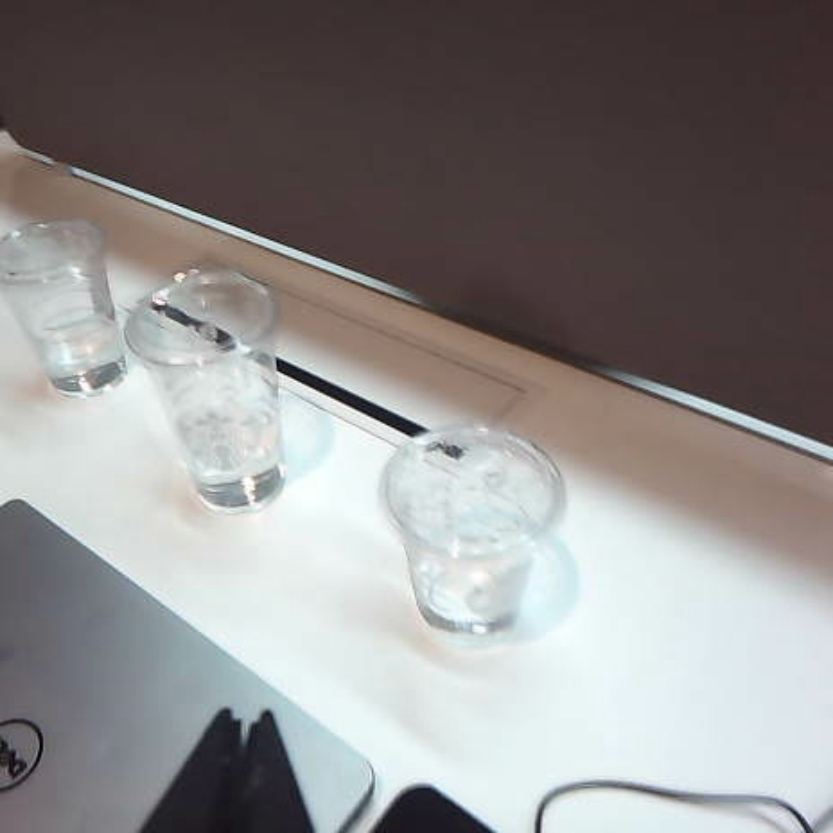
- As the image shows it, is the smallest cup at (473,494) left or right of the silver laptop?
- Right
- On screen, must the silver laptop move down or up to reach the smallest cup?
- Up
